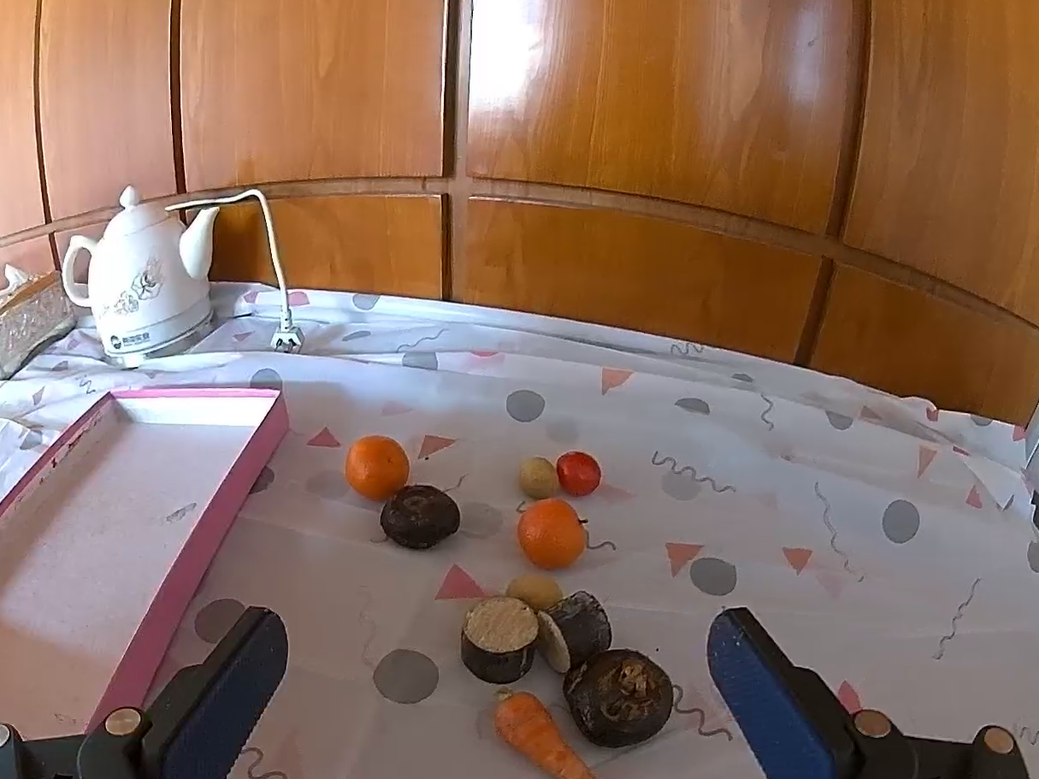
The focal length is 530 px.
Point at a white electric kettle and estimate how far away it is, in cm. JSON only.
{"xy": [148, 266], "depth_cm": 44.2}
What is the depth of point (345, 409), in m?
0.413
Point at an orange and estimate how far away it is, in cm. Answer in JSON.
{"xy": [376, 463], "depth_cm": 31.6}
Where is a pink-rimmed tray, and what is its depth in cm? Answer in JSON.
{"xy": [153, 474], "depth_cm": 32.8}
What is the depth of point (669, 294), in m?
0.487
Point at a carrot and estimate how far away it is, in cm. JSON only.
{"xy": [523, 721], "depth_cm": 19.9}
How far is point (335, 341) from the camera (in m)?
0.518
